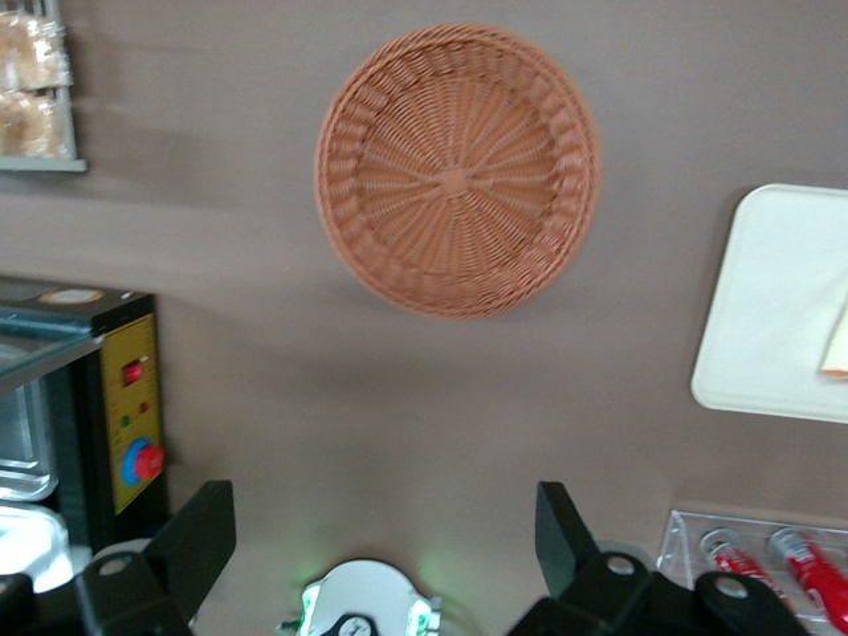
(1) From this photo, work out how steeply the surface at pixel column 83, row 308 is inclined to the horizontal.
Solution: approx. 88°
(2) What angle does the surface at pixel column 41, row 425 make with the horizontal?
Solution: approx. 17°
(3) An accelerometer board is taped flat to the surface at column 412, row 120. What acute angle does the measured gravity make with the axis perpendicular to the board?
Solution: approx. 5°
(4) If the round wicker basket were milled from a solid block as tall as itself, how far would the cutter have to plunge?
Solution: approx. 46 millimeters
